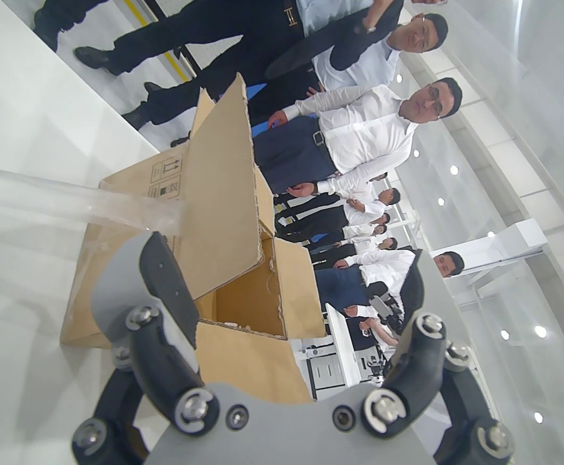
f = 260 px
The spot at pixel (x=340, y=106) sits deeper in the scene than the spot at pixel (x=37, y=133), by 990 millimetres.
The distance between the camera and the spot at pixel (x=314, y=130) comes out to 1285 millimetres.
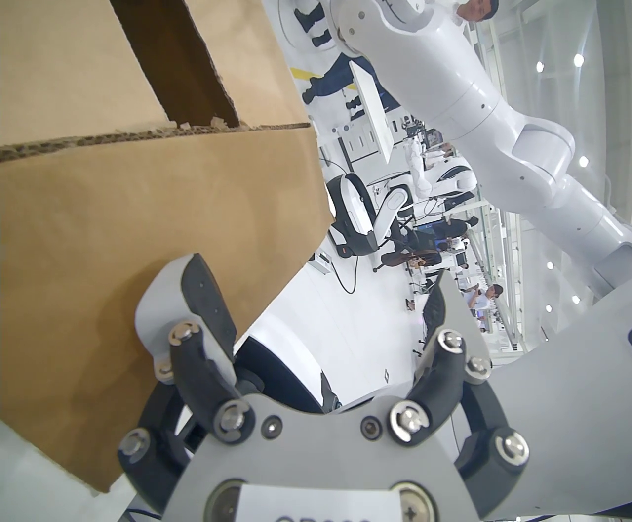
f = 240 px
The spot at pixel (x=547, y=490) sits deeper in the scene than the spot at pixel (x=222, y=36), by 89 millimetres.
The distance between the camera and the spot at pixel (x=73, y=388) comes out to 78 millimetres.
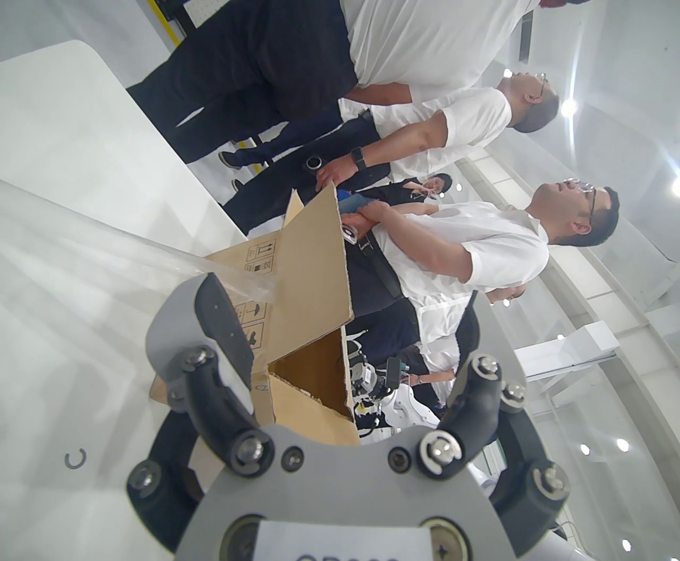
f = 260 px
The distance between the camera and the spot at pixel (x=91, y=505) comes out to 204 millimetres.
